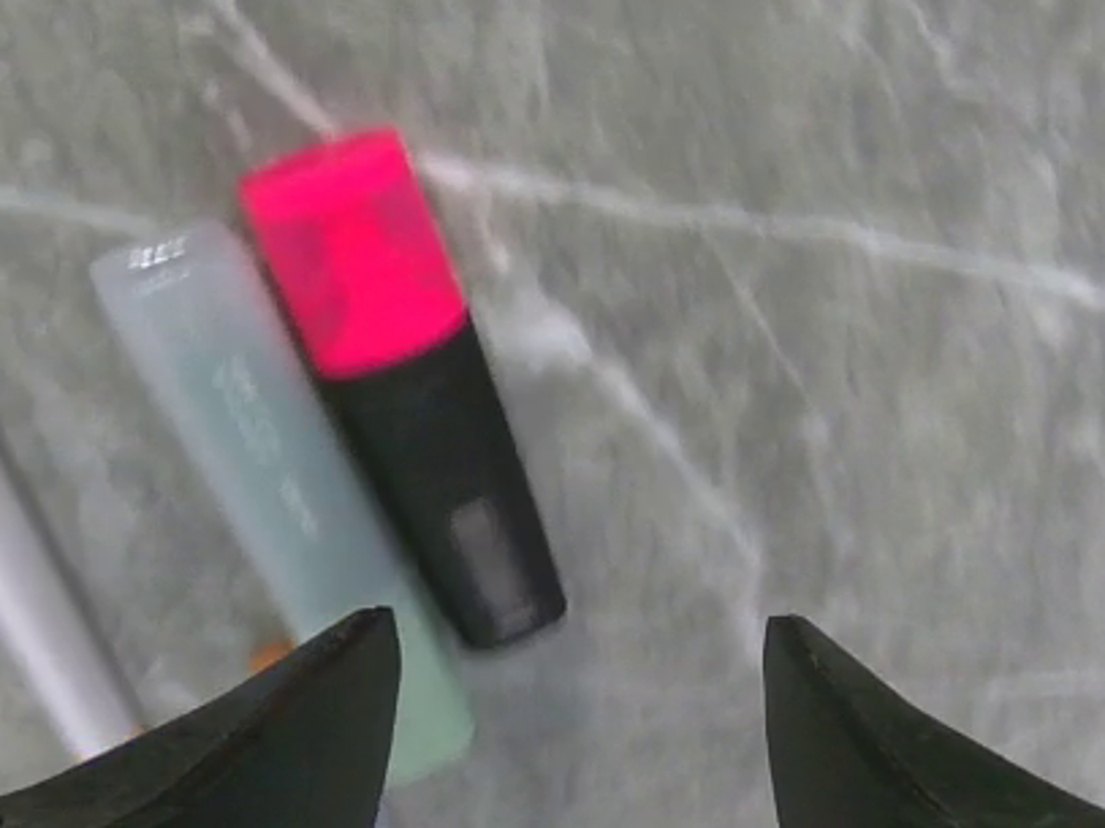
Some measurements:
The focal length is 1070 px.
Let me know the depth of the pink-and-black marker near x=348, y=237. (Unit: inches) 6.4
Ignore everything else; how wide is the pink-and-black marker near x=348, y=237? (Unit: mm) 26
